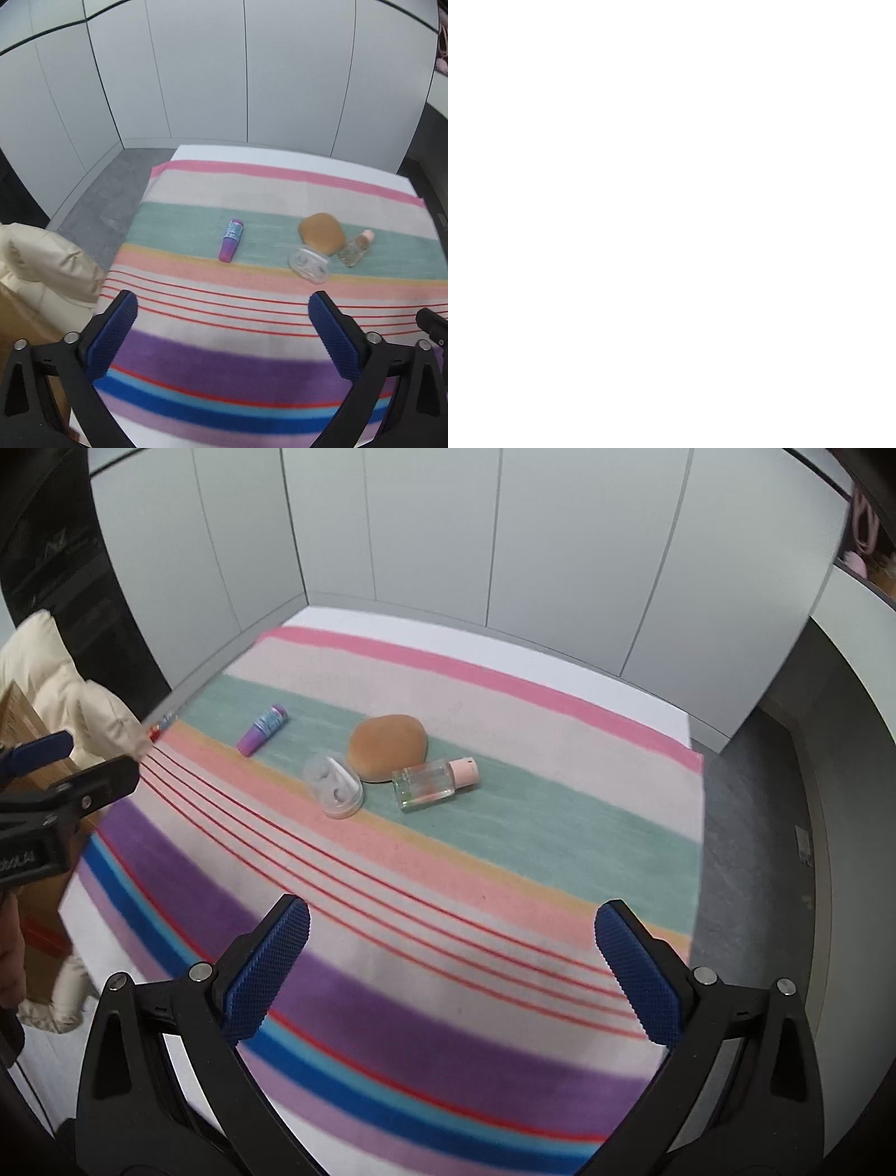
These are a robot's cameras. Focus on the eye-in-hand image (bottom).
**depth of the spot at (264, 535) relative to the striped cloth at (504, 874), how much more**
around 67.5 cm

**In the actual world, the striped cloth at (504, 874) is how far from the pink cap at (465, 772)?**
around 7.6 cm

**Would you say the pink cap at (465, 772) lies more than 40 cm from where the camera is? (Y/N)**
N

